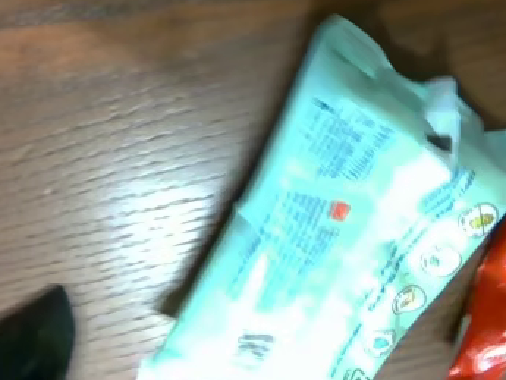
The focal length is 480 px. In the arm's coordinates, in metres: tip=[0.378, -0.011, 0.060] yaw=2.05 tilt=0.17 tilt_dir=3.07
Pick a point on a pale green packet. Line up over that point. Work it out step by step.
Pale green packet: pixel (370, 207)
Where the gripper would land: (277, 218)
Error right in the image: about 0.028 m
Error up in the image: about 0.002 m
Image right, in the arm's axes = (cos(yaw), sin(yaw)) = (cos(2.05), sin(2.05)) = (-0.461, 0.887)
Image up, in the arm's axes = (-sin(yaw), cos(yaw)) = (-0.887, -0.461)
Move = error right * image right + error up * image up = 0.028 * (-0.461, 0.887) + 0.002 * (-0.887, -0.461) = (-0.015, 0.024) m
New position = tip + move = (0.378, -0.011) + (-0.015, 0.024) = (0.363, 0.013) m
Length of the move = sqrt((-0.015)^2 + 0.024^2) = 0.028 m
Lined up before the move (within 0.02 m)? 0.028 >= 0.02, so no
